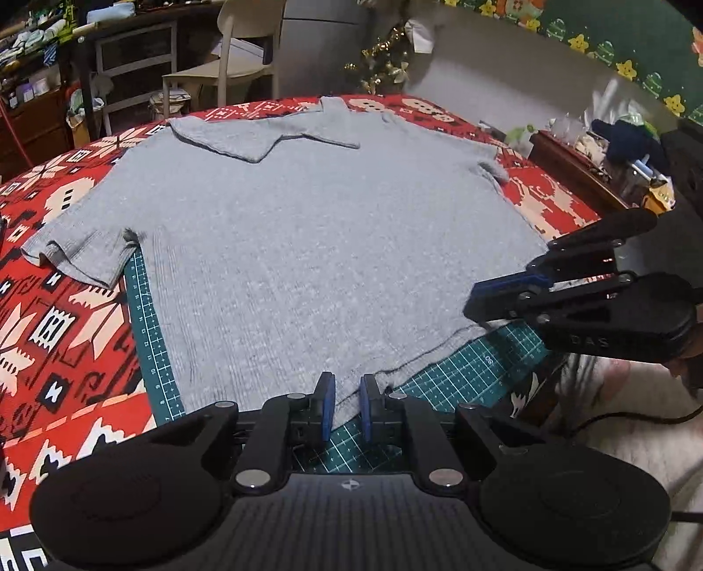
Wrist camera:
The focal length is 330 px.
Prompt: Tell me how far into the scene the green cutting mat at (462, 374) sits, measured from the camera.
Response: ~194 millimetres

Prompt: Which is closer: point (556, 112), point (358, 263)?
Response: point (358, 263)

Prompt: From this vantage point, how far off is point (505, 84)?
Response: ~1004 millimetres

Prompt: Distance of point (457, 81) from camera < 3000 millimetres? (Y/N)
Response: Y

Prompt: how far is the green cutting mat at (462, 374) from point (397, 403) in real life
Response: ~102 millimetres

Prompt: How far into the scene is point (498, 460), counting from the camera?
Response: ~63 millimetres

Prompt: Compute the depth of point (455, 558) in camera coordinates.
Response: ~39 millimetres

